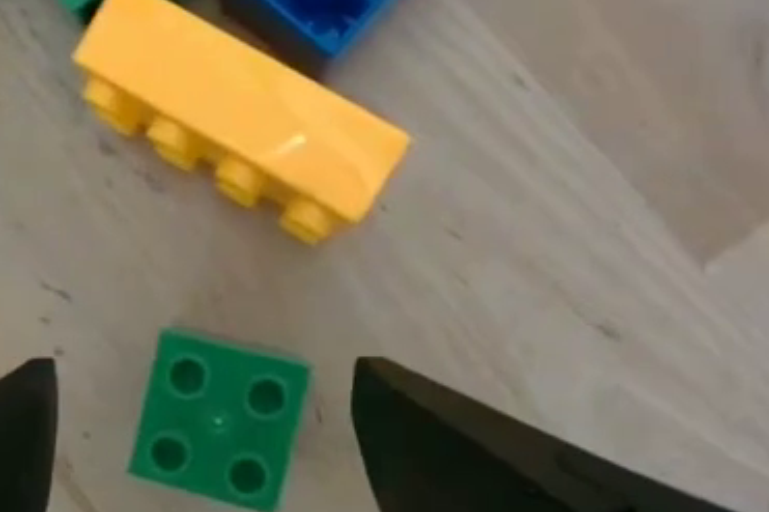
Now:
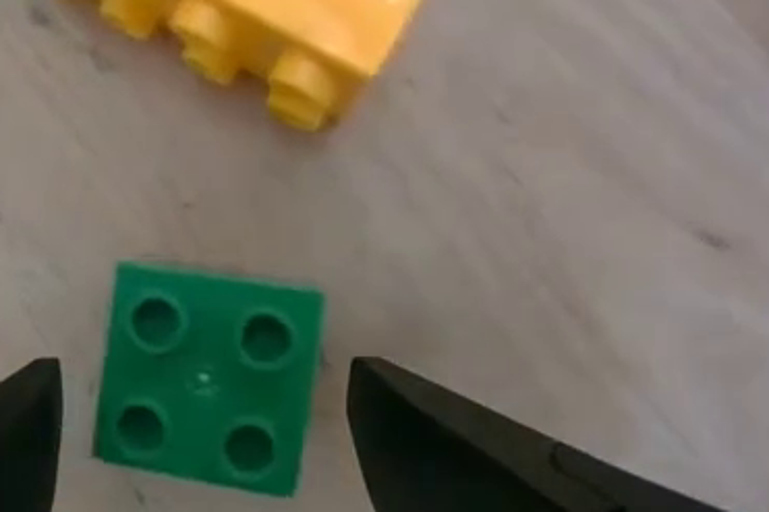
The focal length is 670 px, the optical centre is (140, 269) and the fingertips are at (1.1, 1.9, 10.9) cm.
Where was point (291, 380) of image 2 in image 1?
[281, 429]
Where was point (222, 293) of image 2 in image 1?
[238, 360]
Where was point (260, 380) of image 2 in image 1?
[259, 426]
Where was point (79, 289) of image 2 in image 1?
[129, 356]
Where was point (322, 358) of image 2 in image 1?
[307, 412]
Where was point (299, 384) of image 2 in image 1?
[286, 432]
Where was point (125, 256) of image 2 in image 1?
[167, 327]
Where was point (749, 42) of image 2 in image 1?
[634, 192]
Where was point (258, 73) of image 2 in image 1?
[273, 200]
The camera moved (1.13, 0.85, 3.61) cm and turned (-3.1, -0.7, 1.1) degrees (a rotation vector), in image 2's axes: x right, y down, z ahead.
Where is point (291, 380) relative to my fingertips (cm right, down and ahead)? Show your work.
In image 1: (281, 429)
Lens distortion: small
Without the rotation = (281, 429) rotated by (3.1, 0.7, -1.1) degrees = (291, 389)
Parallax in y = 389 - 380 = 9 px, too small to triangulate
Estimated depth: about 10.0 cm
Right of the camera = (x - centre x) * depth / focal length = (291 - 140) * 10.0 / 670 = 2.3 cm
Down from the camera = (y - centre y) * depth / focal length = (380 - 269) * 10.0 / 670 = 1.7 cm
From the fingertips = (right, down, depth) - fingertips = (2.3, 1.7, 10.0) - (1.1, 1.9, 10.9) = (1.2, -0.2, -0.9) cm
Would the fingertips close on that exact spot? yes
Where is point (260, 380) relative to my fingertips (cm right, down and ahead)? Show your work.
In image 1: (259, 426)
Lens distortion: small
Without the rotation = (259, 426) rotated by (3.1, 0.7, -1.1) degrees = (269, 386)
Parallax in x = 269 - 260 = 9 px, too small to triangulate
Estimated depth: about 10.1 cm
Right of the camera = (x - centre x) * depth / focal length = (260 - 140) * 10.1 / 670 = 1.8 cm
Down from the camera = (y - centre y) * depth / focal length = (380 - 269) * 10.1 / 670 = 1.7 cm
From the fingertips = (right, down, depth) - fingertips = (1.8, 1.7, 10.1) - (1.1, 1.9, 10.9) = (0.7, -0.2, -0.8) cm
Would the fingertips close on that exact spot? yes
